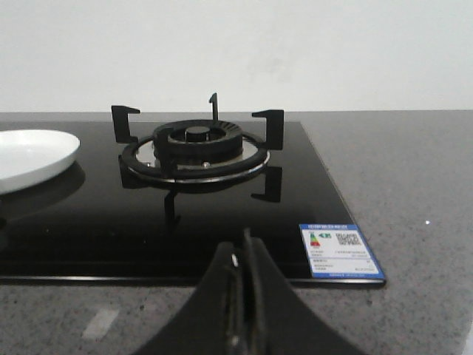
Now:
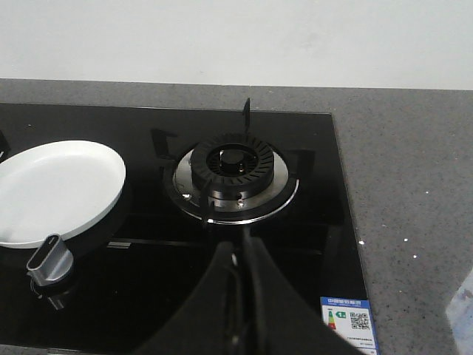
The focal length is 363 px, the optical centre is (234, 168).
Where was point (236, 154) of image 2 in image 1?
[203, 128]
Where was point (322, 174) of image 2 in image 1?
[294, 152]
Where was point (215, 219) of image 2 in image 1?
[177, 177]
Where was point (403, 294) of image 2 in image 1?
[395, 225]
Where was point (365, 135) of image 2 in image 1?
[335, 134]
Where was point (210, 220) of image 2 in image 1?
[171, 180]
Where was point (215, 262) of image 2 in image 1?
on the gripper
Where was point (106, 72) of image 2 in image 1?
[76, 103]
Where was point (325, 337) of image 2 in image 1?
on the gripper
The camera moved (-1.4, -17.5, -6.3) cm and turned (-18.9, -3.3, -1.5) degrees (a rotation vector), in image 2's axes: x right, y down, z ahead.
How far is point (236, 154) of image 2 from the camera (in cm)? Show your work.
Same point in image 1: (203, 128)
Lens distortion: small
Corrected for the turn = (203, 128) rotated by (18.9, 3.3, 1.5) degrees = (225, -3)
Parallax in y = -3 - 154 = -157 px
Pixels from centre = -3 - 168 = -171 px
Depth = (focal length * move down - pixels from centre * move ahead) / parallax = (363 * (-17.5) - (-171) * (-6.3)) / (-157) = (-6352.5 - 1077.3) / (-157) = -7429.8 / (-157) = 47.3 cm
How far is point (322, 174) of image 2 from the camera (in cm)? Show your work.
Same point in image 1: (294, 152)
Lens distortion: small
Corrected for the turn = (294, 152) rotated by (18.9, 3.3, 1.5) degrees = (323, 27)
Parallax in y = 27 - 174 = -147 px
Pixels from centre = 27 - 168 = -141 px
Depth = (focal length * move down - pixels from centre * move ahead) / parallax = (363 * (-17.5) - (-141) * (-6.3)) / (-147) = (-6352.5 - 888.3) / (-147) = -7240.8 / (-147) = 49.3 cm
